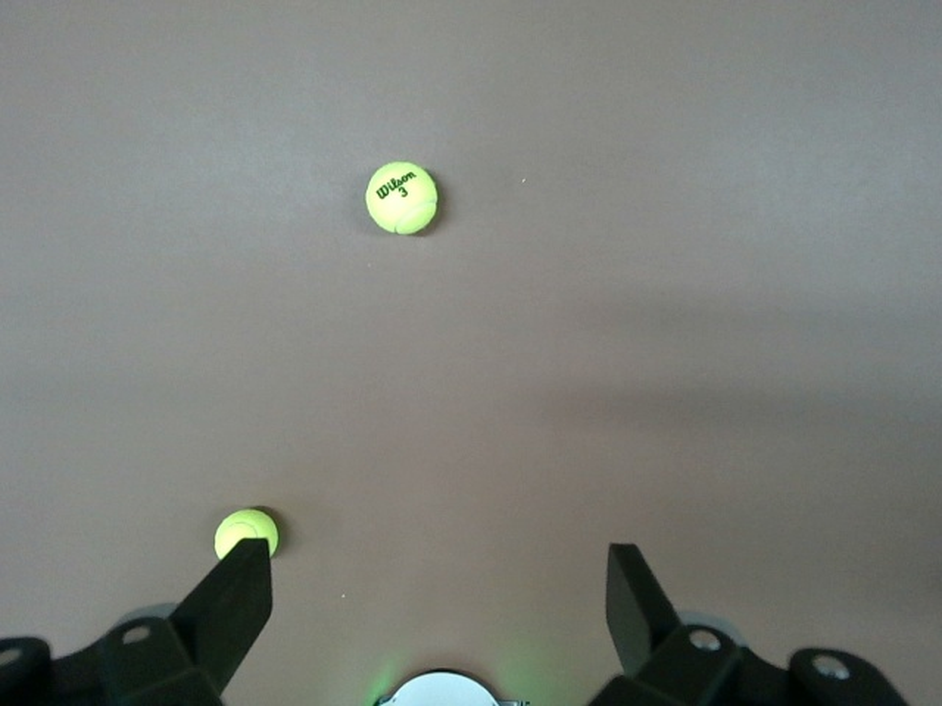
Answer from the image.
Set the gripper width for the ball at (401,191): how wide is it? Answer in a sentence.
The ball at (401,191) is roughly 0.066 metres across.

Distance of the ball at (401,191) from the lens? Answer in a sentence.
The camera sees the ball at (401,191) at a depth of 0.529 metres.

